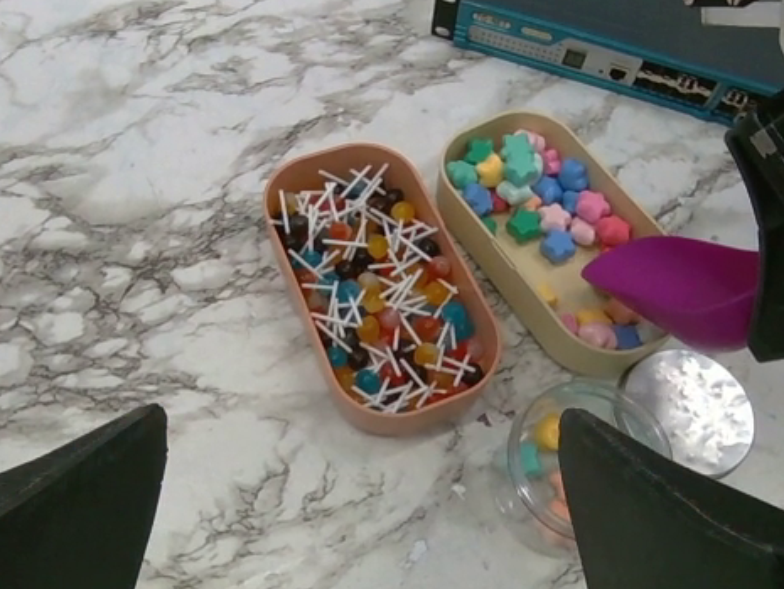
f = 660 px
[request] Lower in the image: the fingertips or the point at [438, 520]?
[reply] The point at [438, 520].
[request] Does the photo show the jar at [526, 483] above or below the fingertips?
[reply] Below.
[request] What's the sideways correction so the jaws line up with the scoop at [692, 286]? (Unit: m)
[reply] Right: 0.16 m.
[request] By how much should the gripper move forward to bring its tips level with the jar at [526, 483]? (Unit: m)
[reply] 0.10 m.
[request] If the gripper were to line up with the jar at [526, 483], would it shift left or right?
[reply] Right.
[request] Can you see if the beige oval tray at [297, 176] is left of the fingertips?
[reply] Yes.
